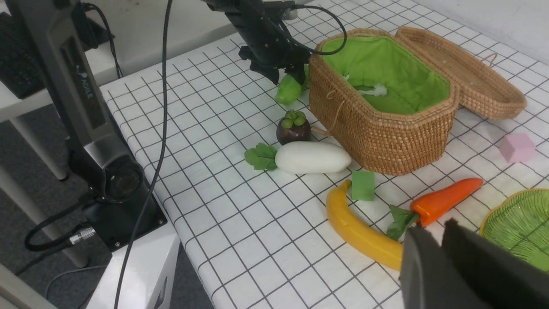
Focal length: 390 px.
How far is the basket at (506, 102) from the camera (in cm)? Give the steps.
True size ≈ 28.2 cm
Opposite edges: (401, 27), (515, 117)
Size in pixels = sqrt((515 - 401)^2 + (117 - 27)^2) = 145 px
Distance = focal length * true size / size in pixels = 390 * 28.2 / 145 = 75.8 cm
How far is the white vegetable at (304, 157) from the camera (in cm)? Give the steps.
True size ≈ 12.8 cm
Opposite edges: (275, 157), (351, 157)
Size in pixels = 351 - 275 = 76 px
Distance = focal length * true size / size in pixels = 390 * 12.8 / 76 = 65.7 cm
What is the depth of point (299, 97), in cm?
81.6
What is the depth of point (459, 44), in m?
0.894
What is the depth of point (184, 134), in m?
0.768
